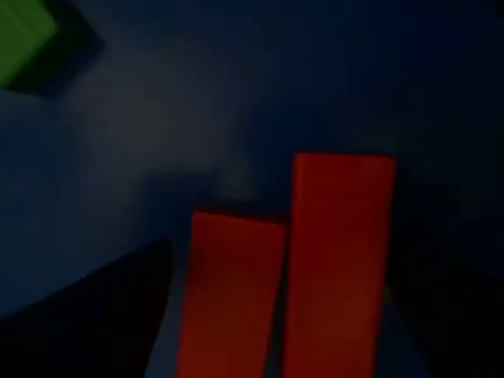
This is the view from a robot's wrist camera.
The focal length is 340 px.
Which way, left or right in the camera's view, would the green block seen at column 3, row 29 move if kicked on the side turned away from the red block seen at column 343, row 183?
right
Ranking the objects by how close they appear to the image's bottom edge, closest first, does the red block seen at column 343, row 183 rank above the green block seen at column 3, row 29?
yes
If I put my fingers on the left side of the green block seen at column 3, row 29, from the camera's view, are they between the green block seen at column 3, row 29 and the red block seen at column 343, row 183?
no
